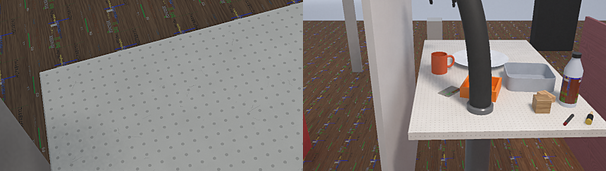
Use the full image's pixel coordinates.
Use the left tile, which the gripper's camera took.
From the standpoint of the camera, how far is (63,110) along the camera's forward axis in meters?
0.507

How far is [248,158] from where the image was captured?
0.438m

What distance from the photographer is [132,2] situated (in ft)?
5.448

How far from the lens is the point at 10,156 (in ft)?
1.816

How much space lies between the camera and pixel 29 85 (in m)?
1.474

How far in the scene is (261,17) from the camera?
55.6cm
